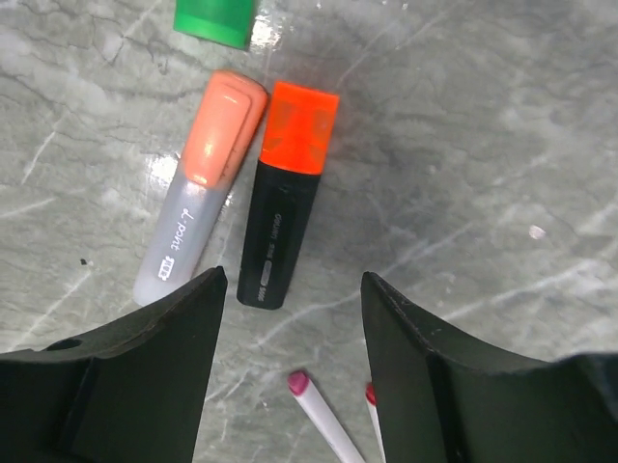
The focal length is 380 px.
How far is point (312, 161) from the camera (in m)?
0.15
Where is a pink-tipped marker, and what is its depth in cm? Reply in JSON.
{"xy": [305, 393], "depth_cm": 21.2}
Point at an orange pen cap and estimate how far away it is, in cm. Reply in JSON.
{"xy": [301, 118], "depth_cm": 14.6}
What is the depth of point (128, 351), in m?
0.07
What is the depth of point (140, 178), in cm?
17.2
